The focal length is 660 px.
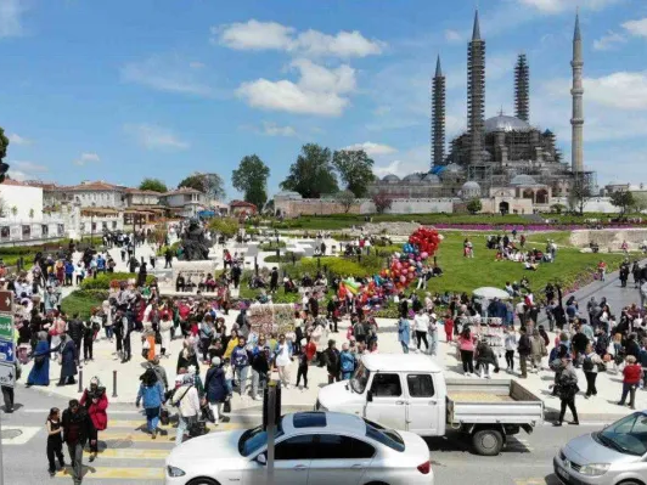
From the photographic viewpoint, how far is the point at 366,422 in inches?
365

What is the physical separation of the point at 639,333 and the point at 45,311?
16.6 m

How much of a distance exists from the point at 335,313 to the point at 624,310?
379 inches

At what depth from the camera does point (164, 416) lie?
1249 centimetres

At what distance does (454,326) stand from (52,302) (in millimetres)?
13080

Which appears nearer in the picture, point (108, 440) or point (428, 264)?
point (108, 440)

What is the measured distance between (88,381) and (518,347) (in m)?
10.5

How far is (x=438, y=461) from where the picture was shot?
35.1ft

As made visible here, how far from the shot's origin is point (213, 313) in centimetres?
1904

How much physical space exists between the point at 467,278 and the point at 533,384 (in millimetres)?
18260

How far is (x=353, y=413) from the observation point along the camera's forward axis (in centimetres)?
1007

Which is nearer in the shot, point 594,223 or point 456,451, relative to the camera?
point 456,451

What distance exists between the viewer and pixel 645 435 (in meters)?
9.16

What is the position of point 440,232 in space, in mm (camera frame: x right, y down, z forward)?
(12304, -1018, 70081)

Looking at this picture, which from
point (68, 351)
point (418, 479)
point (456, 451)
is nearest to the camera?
point (418, 479)

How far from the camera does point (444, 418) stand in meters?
10.9

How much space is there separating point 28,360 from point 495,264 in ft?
98.6

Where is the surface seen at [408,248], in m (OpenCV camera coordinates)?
(3.10, 0.22, 24.49)

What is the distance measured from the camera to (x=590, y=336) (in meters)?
18.5

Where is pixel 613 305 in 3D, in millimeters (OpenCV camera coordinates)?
(12492, 2727, 28990)

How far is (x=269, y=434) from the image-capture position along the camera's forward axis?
22.2ft

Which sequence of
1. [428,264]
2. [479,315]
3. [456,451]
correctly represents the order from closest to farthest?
[456,451]
[479,315]
[428,264]

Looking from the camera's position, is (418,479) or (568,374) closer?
(418,479)
